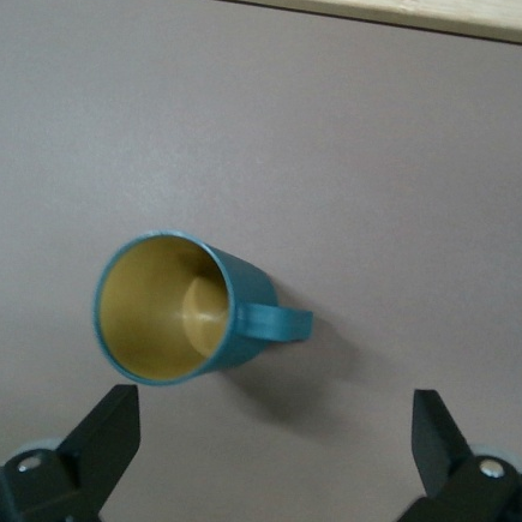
### How far past the fingertips, in the pointing direction, is the teal cup?
(a) 6.4 inches
(b) 3.7 inches
(c) 2.2 inches
(d) 1.3 inches
a

### How far to the left or right of where the gripper is pointing is the teal cup?
(a) left: 2.9 inches
(b) right: 2.9 inches
a

